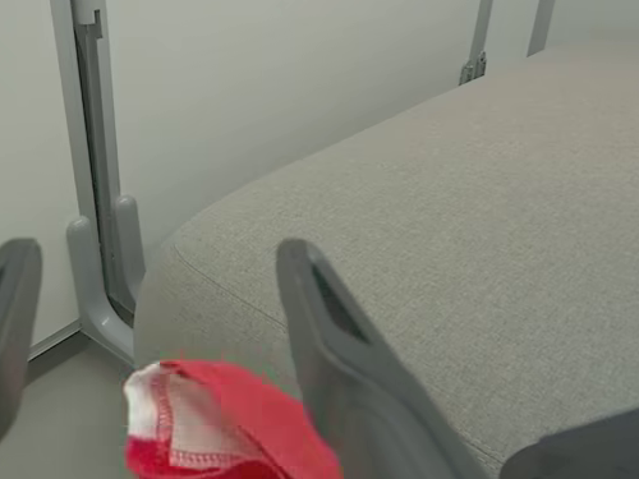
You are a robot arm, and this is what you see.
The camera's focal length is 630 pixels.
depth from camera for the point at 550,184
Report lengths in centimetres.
63.9 cm
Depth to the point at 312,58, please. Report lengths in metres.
1.076 m
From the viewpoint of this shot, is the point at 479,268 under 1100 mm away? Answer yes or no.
yes
